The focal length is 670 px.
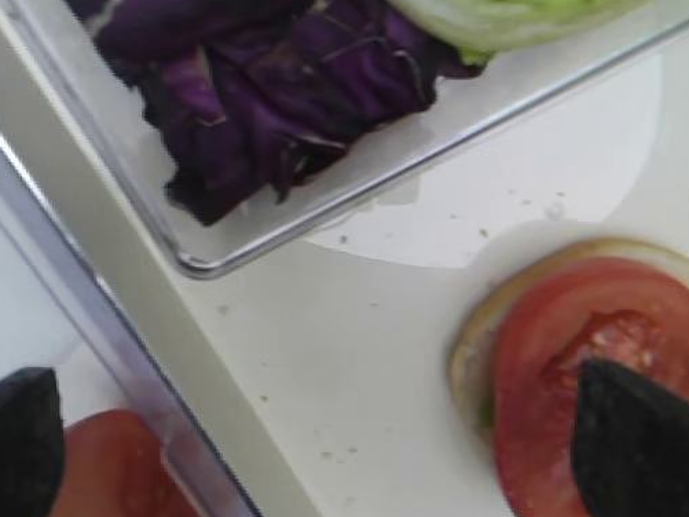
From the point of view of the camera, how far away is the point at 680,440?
0.287 ft

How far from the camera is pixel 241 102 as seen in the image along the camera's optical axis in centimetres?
18.1

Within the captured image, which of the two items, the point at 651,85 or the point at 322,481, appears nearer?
the point at 651,85

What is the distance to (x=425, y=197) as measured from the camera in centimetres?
20.7

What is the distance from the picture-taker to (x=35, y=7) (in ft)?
0.582

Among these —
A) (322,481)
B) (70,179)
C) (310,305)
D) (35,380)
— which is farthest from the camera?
(322,481)

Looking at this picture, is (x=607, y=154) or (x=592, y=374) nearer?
(x=592, y=374)

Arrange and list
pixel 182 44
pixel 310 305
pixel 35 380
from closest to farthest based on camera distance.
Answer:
pixel 35 380
pixel 182 44
pixel 310 305

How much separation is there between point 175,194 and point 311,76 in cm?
5.1

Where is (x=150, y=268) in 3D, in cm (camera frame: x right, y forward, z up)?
(-6.0, 20.7, -0.3)

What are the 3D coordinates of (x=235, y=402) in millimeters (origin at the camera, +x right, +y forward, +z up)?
(-36, 225, -48)

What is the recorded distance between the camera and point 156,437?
0.215 meters

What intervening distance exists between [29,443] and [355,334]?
0.449 feet

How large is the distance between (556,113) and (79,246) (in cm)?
14.7

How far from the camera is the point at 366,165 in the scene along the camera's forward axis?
0.202m

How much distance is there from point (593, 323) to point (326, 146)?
0.092 meters

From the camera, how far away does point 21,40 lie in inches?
7.05

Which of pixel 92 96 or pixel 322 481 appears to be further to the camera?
pixel 322 481

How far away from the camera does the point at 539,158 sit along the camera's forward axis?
206 mm

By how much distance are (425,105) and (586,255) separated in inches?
2.68

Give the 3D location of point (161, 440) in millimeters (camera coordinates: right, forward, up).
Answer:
(-60, 221, -60)

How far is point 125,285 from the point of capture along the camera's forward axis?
0.207 meters

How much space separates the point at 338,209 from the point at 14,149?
9.5cm
